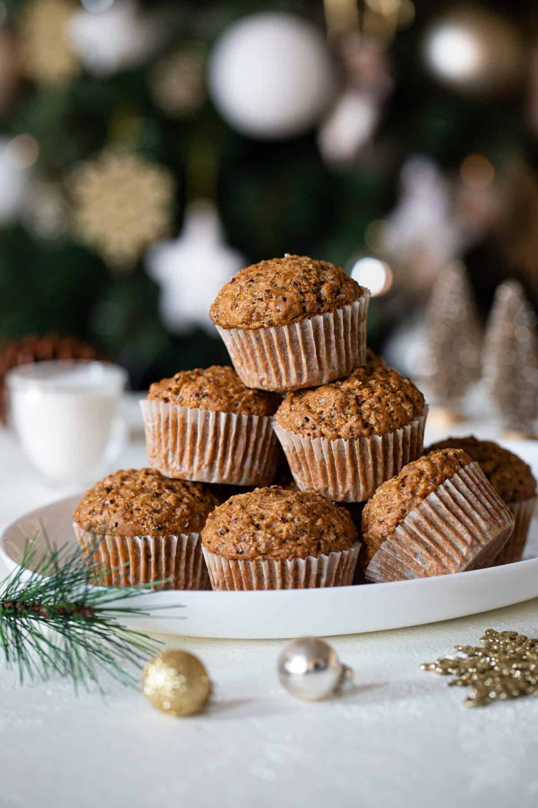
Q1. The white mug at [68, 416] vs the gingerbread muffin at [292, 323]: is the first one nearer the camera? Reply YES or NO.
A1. NO

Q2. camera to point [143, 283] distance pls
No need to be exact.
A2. The depth is 123cm.

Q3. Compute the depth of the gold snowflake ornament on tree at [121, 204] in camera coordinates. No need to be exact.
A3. 119cm from the camera.

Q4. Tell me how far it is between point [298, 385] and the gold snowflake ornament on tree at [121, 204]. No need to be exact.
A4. It's about 59cm.

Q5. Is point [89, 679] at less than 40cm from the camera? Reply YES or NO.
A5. NO

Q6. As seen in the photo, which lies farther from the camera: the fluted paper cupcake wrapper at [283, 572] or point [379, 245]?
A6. Point [379, 245] lies farther out.

